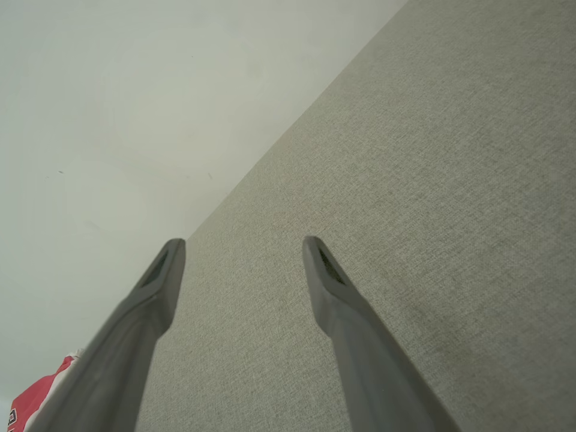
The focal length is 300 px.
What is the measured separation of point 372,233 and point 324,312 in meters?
0.129

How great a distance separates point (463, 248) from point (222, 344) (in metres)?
0.196

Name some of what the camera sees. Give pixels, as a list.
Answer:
- garment (41, 398)

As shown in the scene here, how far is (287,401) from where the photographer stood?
0.588 ft

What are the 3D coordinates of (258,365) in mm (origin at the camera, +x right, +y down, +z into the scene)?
(-22, 112, 209)

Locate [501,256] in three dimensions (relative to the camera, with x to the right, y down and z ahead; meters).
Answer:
(0.103, 0.020, 0.148)

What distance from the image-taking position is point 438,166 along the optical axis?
20.0cm

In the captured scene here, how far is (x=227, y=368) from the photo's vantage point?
8.93 inches

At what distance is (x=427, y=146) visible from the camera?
0.706ft

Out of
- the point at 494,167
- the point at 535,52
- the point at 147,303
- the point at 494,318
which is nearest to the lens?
the point at 147,303

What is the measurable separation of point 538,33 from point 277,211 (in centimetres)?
22.8

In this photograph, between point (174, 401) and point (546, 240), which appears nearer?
point (546, 240)

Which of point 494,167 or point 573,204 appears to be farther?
point 494,167

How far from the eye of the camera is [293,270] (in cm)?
23.7

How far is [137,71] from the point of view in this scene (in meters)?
0.512

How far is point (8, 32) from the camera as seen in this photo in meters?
0.440

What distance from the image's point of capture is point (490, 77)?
21.3 cm

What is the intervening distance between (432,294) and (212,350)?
0.188 metres
